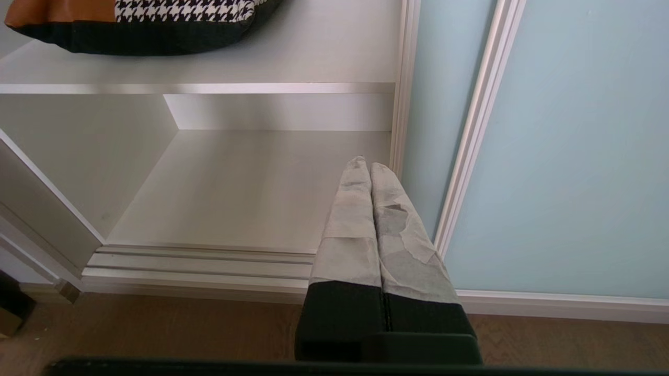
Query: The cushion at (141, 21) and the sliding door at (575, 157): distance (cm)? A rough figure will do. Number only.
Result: 67
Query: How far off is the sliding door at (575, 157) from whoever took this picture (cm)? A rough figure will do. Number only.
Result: 46
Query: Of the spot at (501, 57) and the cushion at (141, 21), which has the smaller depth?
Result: spot at (501, 57)
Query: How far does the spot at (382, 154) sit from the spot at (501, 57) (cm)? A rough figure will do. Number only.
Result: 68
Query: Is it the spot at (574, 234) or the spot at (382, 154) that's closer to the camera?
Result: spot at (574, 234)
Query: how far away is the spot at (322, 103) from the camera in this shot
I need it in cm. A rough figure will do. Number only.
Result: 107
